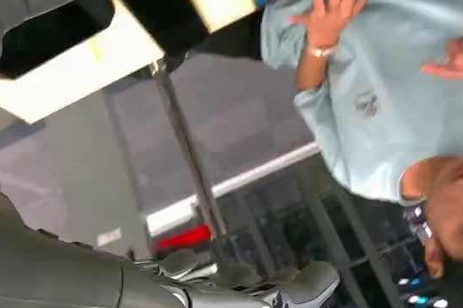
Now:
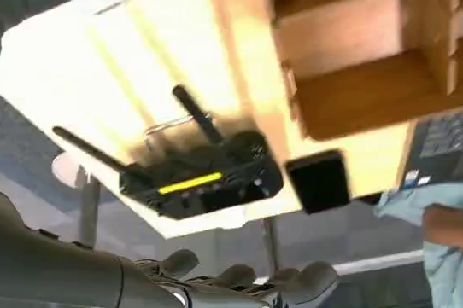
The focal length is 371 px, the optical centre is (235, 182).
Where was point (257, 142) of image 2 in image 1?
out of view
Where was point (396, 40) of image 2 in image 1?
out of view
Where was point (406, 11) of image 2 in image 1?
out of view
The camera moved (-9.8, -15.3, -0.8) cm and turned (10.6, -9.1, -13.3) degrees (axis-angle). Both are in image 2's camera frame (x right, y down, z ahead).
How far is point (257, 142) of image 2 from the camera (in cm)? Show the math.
Match in image 1: out of view, so can't triangulate
Depth by eye: about 41.9 cm
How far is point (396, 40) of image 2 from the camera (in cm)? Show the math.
Match in image 1: out of view, so can't triangulate
Depth by eye: about 27.4 cm
